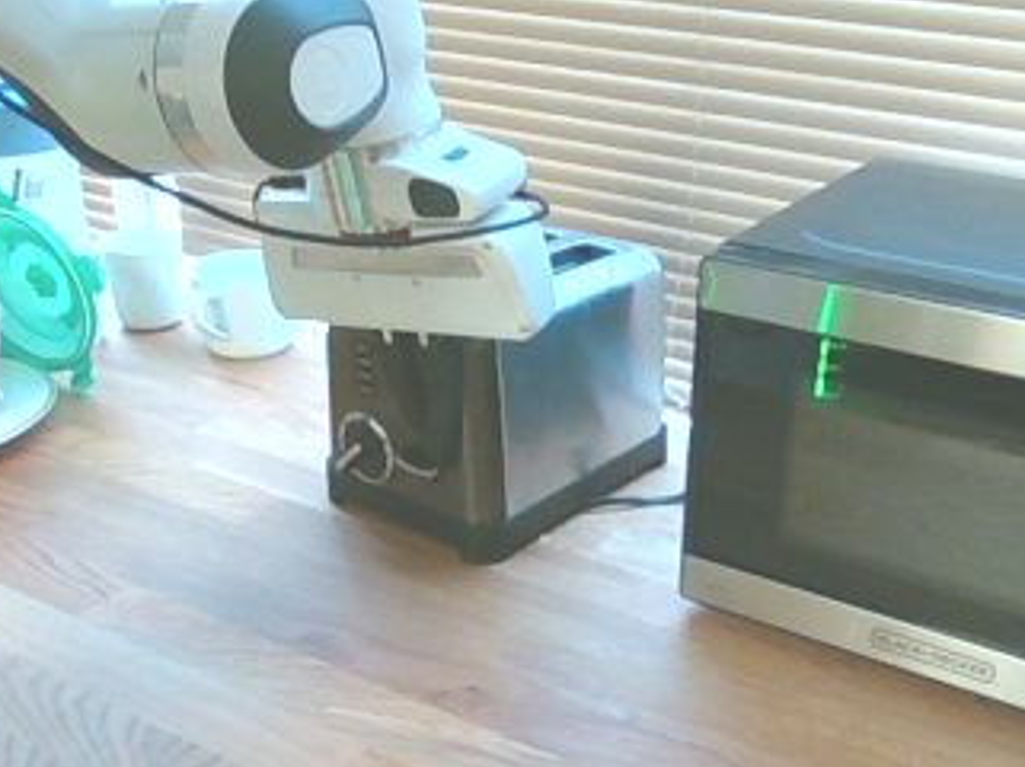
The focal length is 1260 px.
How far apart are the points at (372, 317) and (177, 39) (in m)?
0.225
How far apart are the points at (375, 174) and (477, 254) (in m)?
0.073
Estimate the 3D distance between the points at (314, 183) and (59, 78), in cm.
14.6
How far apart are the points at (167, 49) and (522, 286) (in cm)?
22.2
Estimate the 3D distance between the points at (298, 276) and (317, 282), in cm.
1.5
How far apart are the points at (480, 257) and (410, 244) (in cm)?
4.7
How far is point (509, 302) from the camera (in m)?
0.738
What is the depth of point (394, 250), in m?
0.761
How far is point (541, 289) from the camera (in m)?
0.737
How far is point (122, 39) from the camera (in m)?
0.625
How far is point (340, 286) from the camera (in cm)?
79.4
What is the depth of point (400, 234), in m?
0.741
